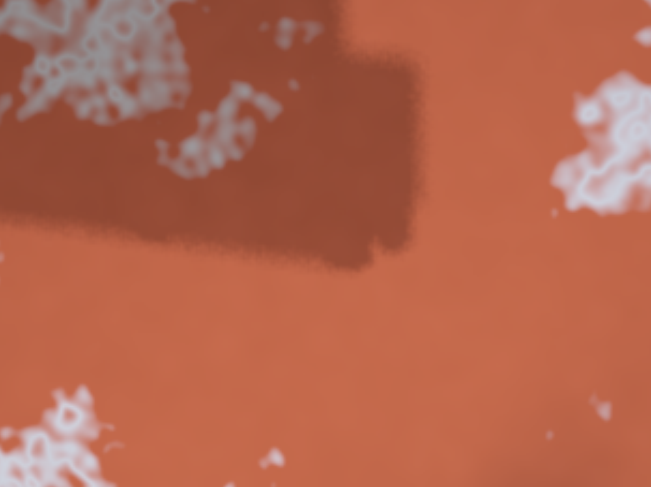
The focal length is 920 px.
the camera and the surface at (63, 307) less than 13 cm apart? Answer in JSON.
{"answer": false}

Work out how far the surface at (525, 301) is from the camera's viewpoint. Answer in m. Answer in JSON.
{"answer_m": 0.218}

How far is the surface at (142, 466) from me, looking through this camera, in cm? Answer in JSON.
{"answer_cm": 23.8}

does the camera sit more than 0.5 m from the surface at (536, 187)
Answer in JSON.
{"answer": false}

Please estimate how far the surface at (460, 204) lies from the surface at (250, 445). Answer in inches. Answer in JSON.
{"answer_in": 3.2}

